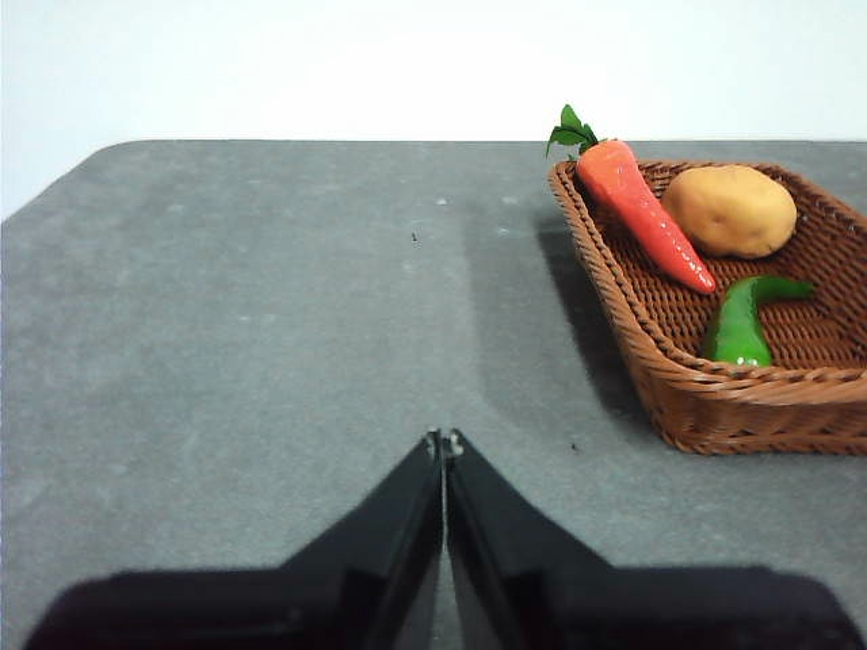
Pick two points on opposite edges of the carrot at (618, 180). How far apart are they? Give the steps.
Real size ≈ 17.0 cm
Endpoints: (562, 112), (708, 291)
Size in pixels = √((708 − 562)² + (291 − 112)²) = 231 px
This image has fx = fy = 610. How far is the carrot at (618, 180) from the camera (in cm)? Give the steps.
Depth = focal length × real size ÷ size in pixels = 610 × 17.0 ÷ 231 = 44.9 cm
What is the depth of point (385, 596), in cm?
7.3
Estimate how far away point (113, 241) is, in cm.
47.3
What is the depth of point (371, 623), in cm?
6.7
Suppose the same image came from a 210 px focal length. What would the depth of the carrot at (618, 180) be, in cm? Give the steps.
Depth = focal length × real size ÷ size in pixels = 210 × 17.0 ÷ 231 = 15.5 cm
